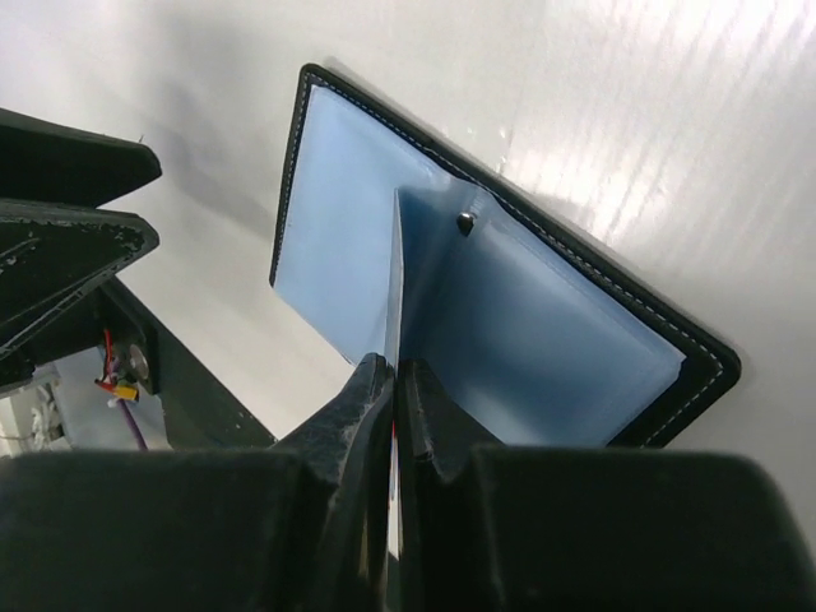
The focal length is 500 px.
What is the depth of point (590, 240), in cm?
13.2
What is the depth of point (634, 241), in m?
0.124
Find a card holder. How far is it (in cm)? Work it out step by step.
Pixel: (409, 255)
Edges: (285, 180), (676, 432)
Size in the image = sqrt((676 - 285)^2 + (432 - 180)^2) = 465 px
Actual size ≈ 16.0 cm
Distance = focal length * actual size / size in the image = 500 * 16.0 / 465 = 17.2 cm
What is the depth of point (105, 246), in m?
0.183
